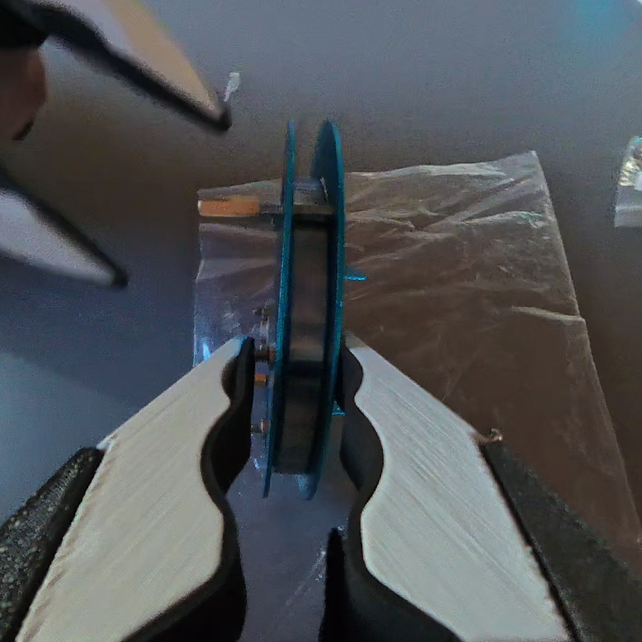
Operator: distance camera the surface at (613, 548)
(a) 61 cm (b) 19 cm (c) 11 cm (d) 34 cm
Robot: (b) 19 cm
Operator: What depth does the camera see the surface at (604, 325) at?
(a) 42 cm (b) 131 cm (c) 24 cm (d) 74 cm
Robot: (c) 24 cm
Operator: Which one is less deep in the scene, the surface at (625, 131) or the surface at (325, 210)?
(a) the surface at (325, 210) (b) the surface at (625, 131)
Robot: (a) the surface at (325, 210)
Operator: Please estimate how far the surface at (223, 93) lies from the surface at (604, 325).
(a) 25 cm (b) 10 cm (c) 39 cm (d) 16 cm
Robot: (a) 25 cm
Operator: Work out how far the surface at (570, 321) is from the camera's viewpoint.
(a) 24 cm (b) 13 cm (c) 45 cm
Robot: (a) 24 cm
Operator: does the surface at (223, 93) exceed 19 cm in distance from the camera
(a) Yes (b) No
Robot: (a) Yes
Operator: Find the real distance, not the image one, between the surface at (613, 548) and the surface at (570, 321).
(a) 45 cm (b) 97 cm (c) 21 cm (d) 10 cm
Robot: (d) 10 cm
